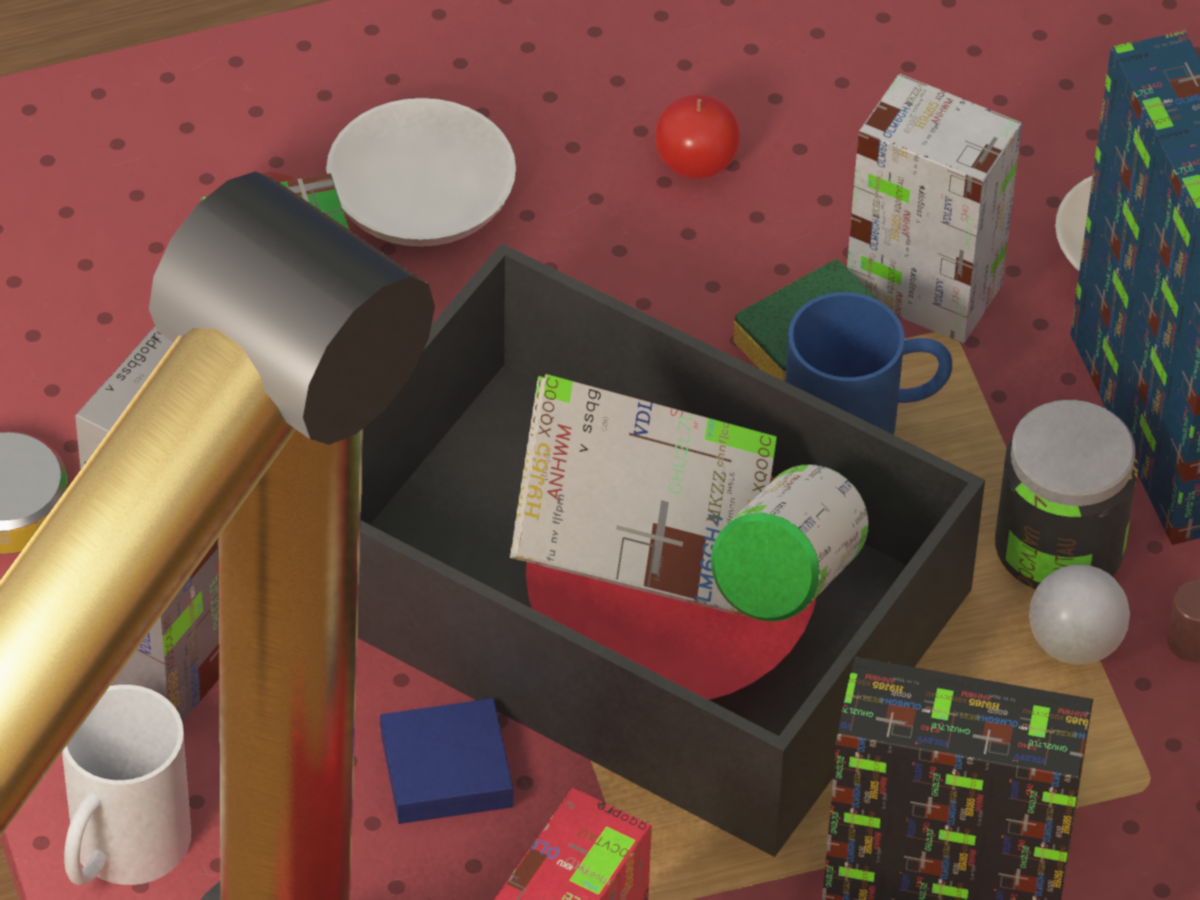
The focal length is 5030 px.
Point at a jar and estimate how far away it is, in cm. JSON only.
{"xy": [1065, 491], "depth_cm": 332.1}
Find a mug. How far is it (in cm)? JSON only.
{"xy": [858, 357], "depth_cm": 349.9}
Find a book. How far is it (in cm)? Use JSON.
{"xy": [633, 490], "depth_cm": 329.6}
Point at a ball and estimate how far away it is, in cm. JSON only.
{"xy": [1079, 614], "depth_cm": 332.2}
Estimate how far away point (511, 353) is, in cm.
350.7
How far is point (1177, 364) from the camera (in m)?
3.335
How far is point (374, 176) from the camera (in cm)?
362.7
